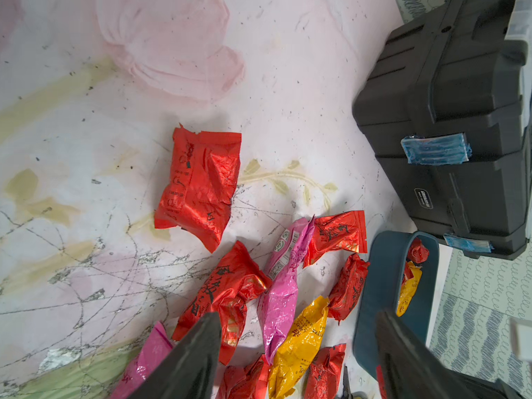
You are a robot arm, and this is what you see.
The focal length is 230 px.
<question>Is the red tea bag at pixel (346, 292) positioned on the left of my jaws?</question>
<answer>No.</answer>
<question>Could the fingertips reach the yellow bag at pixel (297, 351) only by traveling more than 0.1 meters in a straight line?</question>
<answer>Yes.</answer>
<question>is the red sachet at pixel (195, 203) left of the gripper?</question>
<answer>Yes.</answer>
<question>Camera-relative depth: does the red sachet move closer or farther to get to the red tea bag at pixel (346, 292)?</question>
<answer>farther</answer>
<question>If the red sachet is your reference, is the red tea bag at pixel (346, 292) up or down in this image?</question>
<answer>down</answer>
